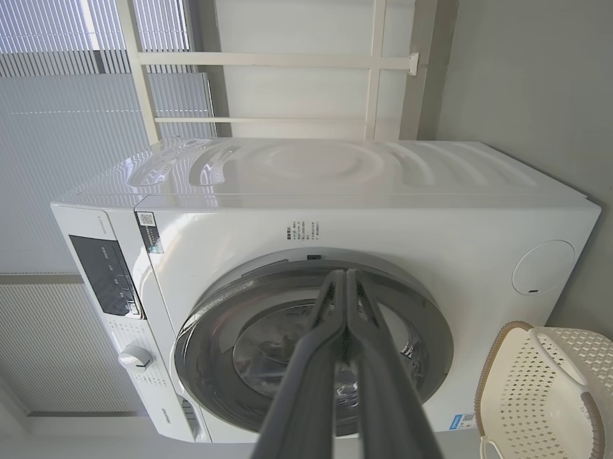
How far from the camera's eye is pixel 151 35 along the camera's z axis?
0.988 m

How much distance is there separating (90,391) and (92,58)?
5.648ft

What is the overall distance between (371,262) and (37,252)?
155.2cm

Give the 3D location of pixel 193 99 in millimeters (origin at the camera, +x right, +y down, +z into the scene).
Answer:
(-379, -440, 1083)

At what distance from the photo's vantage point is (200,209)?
0.414 metres

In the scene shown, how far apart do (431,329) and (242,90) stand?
96.5cm

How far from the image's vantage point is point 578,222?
40.9 centimetres

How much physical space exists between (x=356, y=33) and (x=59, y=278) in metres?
1.576

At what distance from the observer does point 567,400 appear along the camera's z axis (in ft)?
1.659

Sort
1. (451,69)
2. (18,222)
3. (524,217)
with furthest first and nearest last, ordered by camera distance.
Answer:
(18,222) → (451,69) → (524,217)

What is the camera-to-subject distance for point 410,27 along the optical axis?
963 mm

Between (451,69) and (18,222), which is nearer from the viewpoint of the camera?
(451,69)

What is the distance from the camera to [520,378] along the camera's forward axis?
0.536 meters

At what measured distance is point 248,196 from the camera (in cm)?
44.0

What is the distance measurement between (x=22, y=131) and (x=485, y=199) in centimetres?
150.1

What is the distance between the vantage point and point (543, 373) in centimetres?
51.6

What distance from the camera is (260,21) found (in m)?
0.976

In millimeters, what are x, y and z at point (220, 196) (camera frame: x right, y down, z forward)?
(-116, -45, 439)

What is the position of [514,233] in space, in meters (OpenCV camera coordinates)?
(0.301, 0.006, 0.423)

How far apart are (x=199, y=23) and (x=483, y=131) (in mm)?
910

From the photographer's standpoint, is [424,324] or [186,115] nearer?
[424,324]

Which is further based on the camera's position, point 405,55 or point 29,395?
point 29,395

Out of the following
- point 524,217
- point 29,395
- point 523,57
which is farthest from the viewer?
point 29,395
